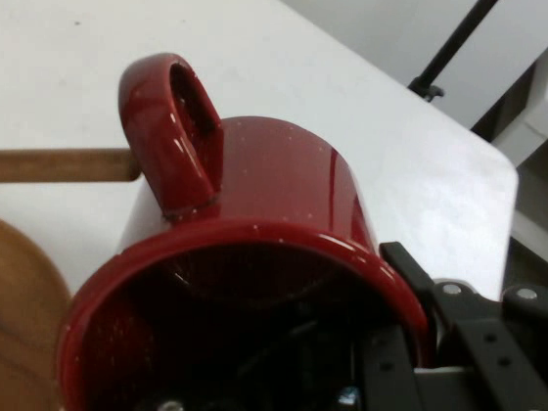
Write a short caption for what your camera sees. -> Glossy red mug near a robot gripper
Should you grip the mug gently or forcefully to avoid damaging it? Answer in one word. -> Gently
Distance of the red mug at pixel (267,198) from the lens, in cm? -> Looks like 13.5 cm.
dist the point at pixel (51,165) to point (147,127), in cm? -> I'd say 3.9 cm.
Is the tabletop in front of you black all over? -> No, the tabletop is white.
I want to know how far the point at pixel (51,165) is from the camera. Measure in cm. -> About 15.5 cm from the camera.
